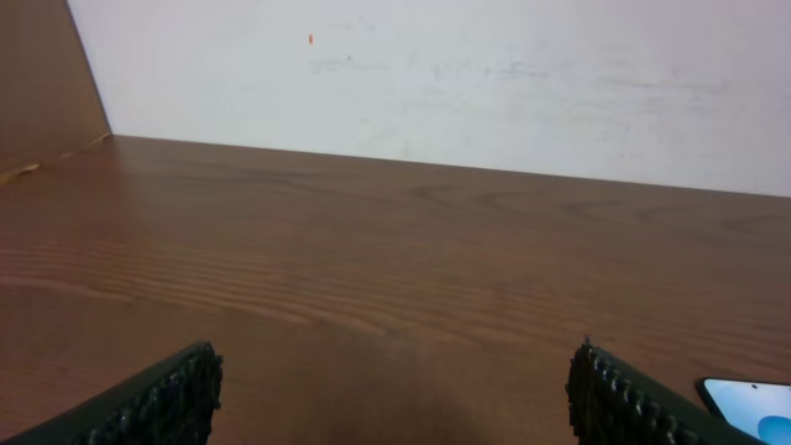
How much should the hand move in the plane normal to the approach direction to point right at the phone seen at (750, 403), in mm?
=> right: 239; down: 156
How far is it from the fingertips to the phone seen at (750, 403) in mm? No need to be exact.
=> 309
